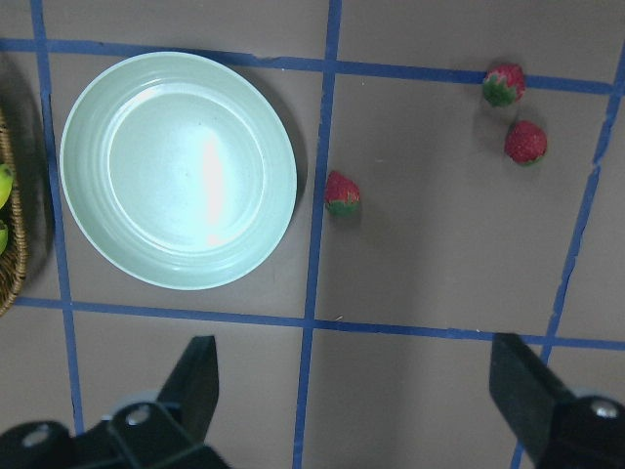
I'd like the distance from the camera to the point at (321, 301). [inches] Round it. About 17 in.
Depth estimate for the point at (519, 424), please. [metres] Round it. Somewhere near 0.12 m.
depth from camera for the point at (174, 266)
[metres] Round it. 0.41 m.
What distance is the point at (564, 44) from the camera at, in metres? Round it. Its depth is about 0.36 m.
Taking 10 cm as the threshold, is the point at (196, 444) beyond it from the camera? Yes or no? no
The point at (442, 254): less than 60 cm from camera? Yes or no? yes
